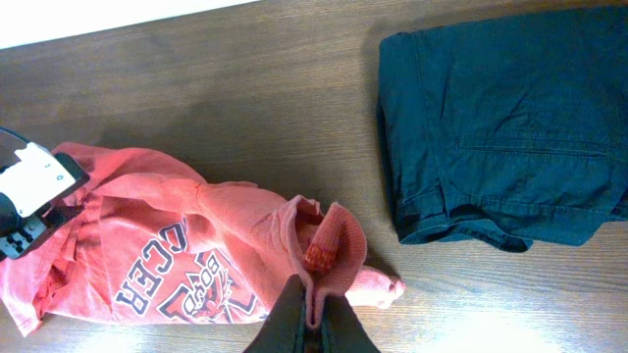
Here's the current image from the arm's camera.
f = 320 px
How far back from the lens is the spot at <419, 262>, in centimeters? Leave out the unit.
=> 39.3
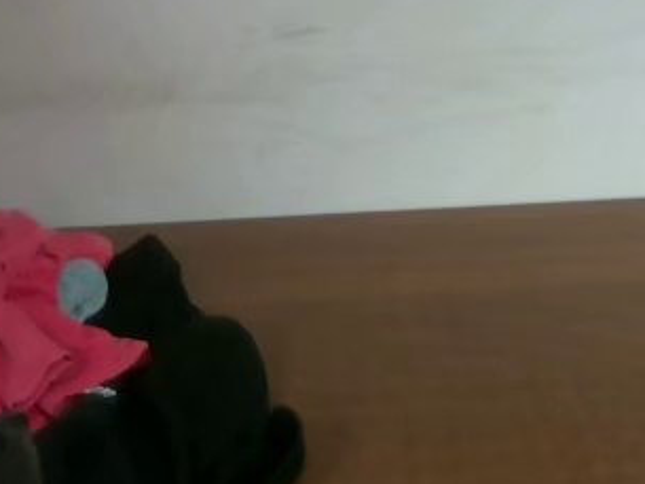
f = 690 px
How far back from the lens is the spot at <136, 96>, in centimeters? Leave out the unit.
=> 60.9
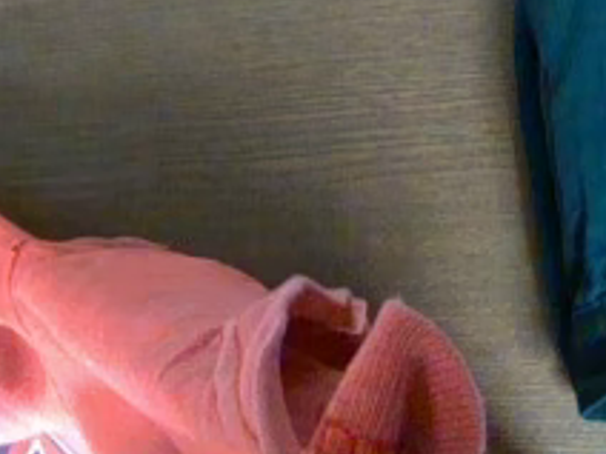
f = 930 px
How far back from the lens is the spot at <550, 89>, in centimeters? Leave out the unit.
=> 36.4
